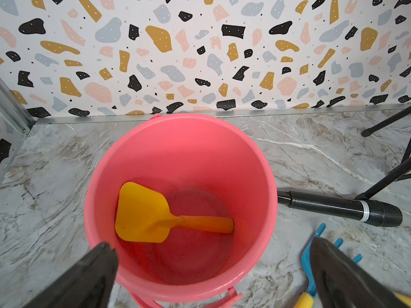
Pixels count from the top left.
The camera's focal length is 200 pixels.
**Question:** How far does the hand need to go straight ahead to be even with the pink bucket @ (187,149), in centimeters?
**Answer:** The axial distance from the jaws to the pink bucket @ (187,149) is 22.4cm.

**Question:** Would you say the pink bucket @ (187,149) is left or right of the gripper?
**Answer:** Aligning the TCP with the pink bucket @ (187,149) requires a shift to the left.

